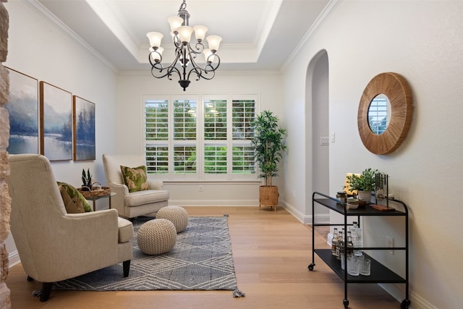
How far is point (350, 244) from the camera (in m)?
2.102
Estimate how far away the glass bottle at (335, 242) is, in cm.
242.8
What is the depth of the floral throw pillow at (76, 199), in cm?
216.6
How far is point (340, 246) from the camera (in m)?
2.348
